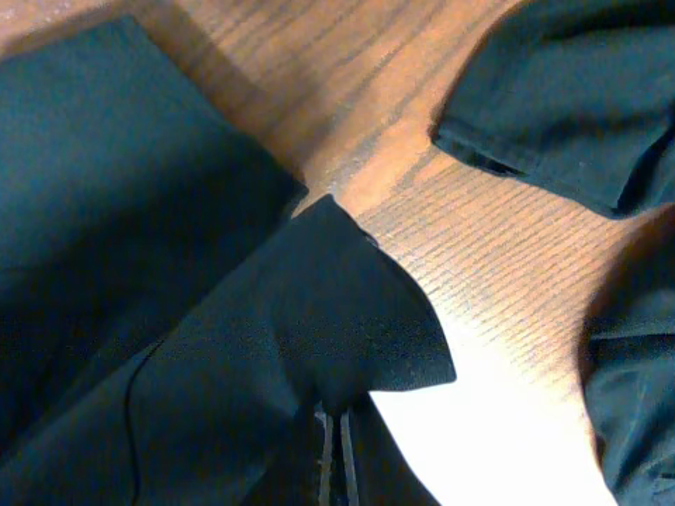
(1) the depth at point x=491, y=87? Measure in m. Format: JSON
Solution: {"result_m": 0.194}
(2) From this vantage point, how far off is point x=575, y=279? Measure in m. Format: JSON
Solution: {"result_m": 0.231}
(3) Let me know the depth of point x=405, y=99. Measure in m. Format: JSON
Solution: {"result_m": 0.201}
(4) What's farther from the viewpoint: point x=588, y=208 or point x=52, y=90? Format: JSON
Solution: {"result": "point x=588, y=208"}
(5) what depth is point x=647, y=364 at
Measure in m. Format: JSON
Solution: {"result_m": 0.213}
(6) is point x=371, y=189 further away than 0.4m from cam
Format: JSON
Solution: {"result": false}
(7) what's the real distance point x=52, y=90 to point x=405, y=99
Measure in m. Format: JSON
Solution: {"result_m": 0.148}
